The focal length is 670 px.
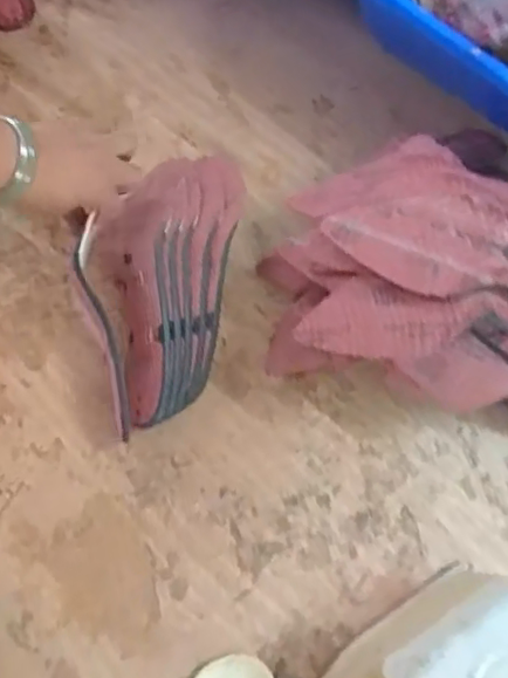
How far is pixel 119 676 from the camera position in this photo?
56.1cm

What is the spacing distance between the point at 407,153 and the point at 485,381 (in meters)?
0.21

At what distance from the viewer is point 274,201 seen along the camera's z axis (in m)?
0.68

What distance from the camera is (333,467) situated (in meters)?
0.62

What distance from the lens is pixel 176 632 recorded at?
0.57 m

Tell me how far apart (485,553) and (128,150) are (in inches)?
17.99

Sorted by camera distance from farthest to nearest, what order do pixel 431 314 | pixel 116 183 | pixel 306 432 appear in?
1. pixel 306 432
2. pixel 116 183
3. pixel 431 314

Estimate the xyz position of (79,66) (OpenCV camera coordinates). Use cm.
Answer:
(-19.8, -30.7, 69.7)

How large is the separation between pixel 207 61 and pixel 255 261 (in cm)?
26.0

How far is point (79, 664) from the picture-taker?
558mm

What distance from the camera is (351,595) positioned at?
0.59m

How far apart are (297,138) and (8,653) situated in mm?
535

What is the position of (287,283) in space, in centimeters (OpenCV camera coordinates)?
(3.1, -5.5, 63.2)

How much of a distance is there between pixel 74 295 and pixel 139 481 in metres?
0.18

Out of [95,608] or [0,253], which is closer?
[95,608]

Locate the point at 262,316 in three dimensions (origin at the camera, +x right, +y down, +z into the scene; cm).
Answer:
(0.7, -2.5, 64.9)

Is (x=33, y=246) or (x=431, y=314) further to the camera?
(x=33, y=246)

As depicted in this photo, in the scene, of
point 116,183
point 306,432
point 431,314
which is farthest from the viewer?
point 306,432

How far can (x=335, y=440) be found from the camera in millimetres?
628

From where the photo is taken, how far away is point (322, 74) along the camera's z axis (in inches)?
28.36

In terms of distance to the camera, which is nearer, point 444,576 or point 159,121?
point 444,576

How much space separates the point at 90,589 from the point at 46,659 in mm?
55

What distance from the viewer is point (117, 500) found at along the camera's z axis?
0.59 metres
